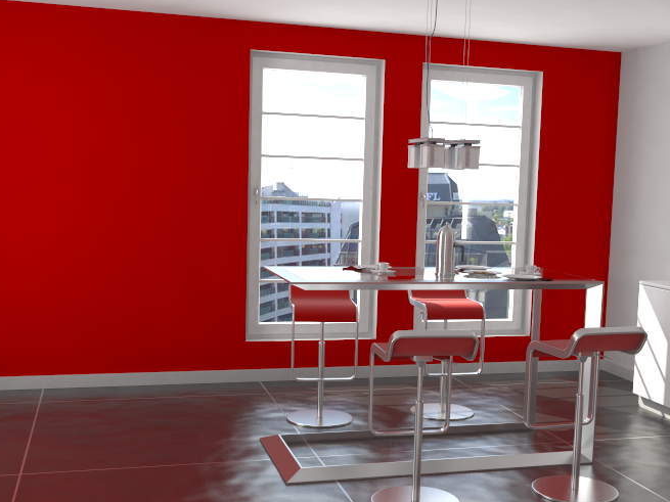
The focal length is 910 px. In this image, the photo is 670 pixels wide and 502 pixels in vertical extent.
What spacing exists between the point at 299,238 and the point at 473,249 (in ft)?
4.65

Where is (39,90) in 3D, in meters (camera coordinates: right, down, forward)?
(-1.97, -1.07, 6.21)

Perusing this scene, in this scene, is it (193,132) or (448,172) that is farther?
(448,172)

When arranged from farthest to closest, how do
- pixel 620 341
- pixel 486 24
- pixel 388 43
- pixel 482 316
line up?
pixel 388 43
pixel 486 24
pixel 482 316
pixel 620 341

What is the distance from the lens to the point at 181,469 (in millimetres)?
4636

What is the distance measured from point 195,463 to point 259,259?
2294 mm

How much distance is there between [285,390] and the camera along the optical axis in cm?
646

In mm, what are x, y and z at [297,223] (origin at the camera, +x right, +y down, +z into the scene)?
(-282, -206, 6839)

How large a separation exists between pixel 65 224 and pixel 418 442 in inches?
129

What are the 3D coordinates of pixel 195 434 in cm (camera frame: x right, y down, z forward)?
(-81, 107, 529)

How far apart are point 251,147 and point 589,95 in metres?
2.74

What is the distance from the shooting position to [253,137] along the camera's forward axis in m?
6.69

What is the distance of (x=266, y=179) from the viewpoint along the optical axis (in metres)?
6.76

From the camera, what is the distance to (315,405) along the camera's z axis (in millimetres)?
6032

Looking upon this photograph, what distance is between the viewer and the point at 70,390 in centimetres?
633

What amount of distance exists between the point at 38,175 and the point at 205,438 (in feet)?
7.44

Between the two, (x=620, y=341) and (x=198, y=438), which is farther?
(x=198, y=438)

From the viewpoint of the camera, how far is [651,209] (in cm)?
681

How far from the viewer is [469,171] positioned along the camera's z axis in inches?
281

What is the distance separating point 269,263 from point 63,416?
191 cm

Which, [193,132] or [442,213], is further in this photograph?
[442,213]

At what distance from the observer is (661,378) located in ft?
19.2

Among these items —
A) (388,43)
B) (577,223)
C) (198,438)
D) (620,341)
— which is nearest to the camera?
(620,341)
